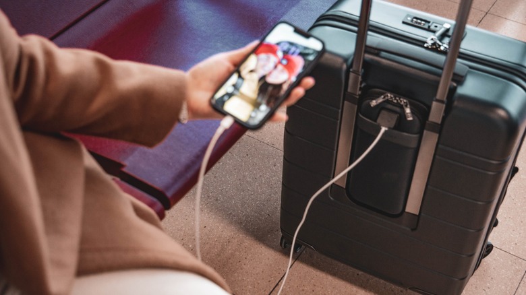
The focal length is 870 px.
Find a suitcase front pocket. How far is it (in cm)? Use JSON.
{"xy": [387, 153], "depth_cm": 131.4}
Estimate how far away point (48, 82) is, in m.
1.025
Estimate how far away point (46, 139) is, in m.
1.042
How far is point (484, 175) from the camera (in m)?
1.253
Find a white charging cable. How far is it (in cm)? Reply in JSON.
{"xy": [200, 178], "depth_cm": 119.6}
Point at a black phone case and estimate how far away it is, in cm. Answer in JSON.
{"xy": [286, 93], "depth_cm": 115.9}
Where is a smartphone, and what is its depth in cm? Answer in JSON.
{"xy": [268, 75], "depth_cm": 118.4}
